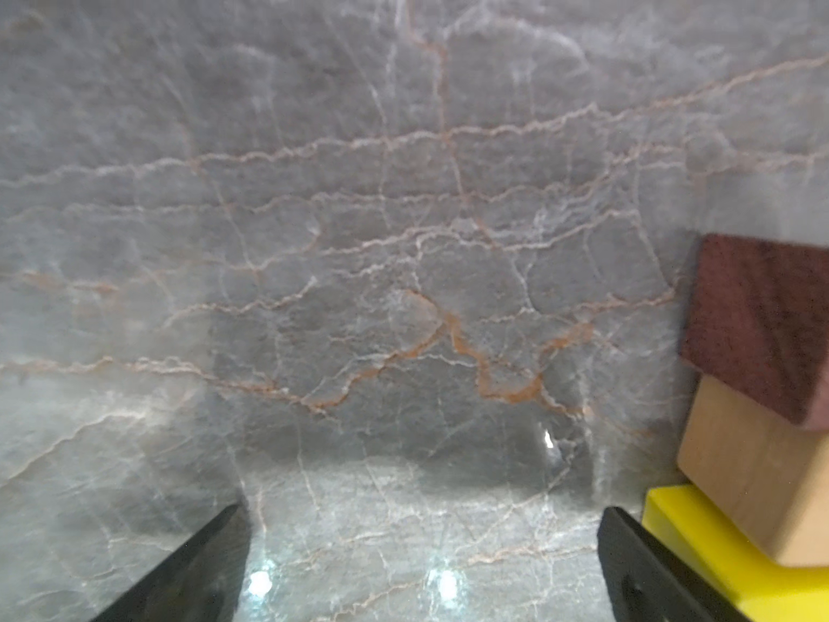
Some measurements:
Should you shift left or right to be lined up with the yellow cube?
Going by the photo, right.
